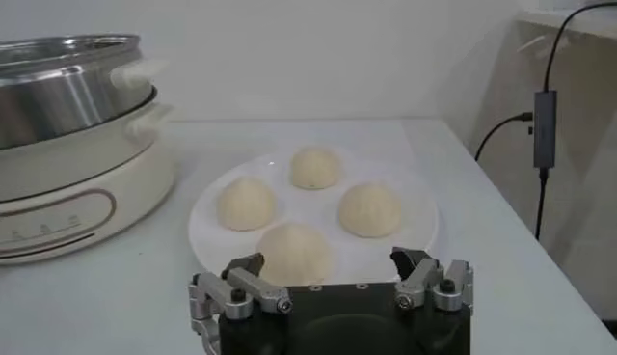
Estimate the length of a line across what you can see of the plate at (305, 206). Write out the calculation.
True size ≈ 31.4 cm
Edges: (195, 202), (437, 226)
Size in the image = √((437 − 195)² + (226 − 202)²) = 243 px
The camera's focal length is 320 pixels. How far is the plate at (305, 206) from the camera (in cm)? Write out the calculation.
Distance from the camera = focal length × true size / size in the image = 320 × 31.4 / 243 = 41.3 cm
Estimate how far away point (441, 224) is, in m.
0.407
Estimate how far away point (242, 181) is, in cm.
43.2
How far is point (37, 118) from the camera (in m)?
0.320
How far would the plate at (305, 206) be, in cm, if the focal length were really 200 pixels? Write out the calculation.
Distance from the camera = focal length × true size / size in the image = 200 × 31.4 / 243 = 25.8 cm
